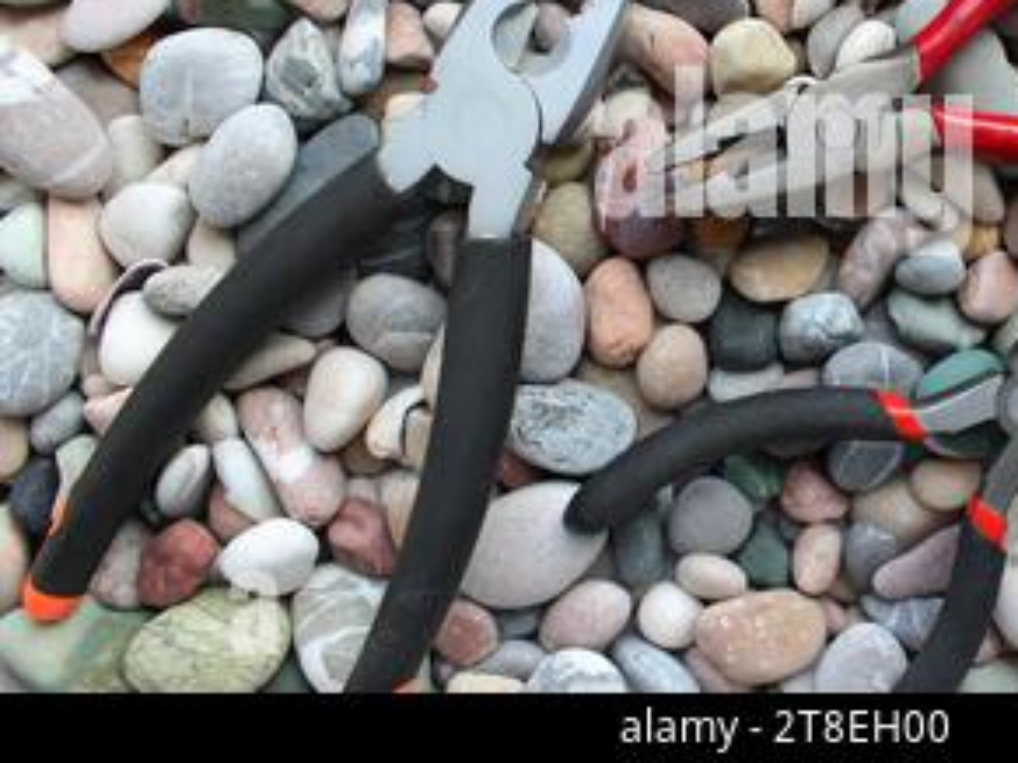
Compute the depth of the red handled pliers at (981,15) in camera coordinates. In inches, please. No need to be exact. Leave out the unit.
Answer: 18
please estimate depth for the green pebble at (211,645)
In inches, please. No need to be exact. Leave out the unit.
Answer: 18
Range to the metal hand tool at (327,239)? In inches, please. No need to be exact. Leave out the unit.
Answer: 17
Give me the range from the camera to the pebble at (529,540). In inches, please. No need to be exact. Leave out the unit.
Answer: 18
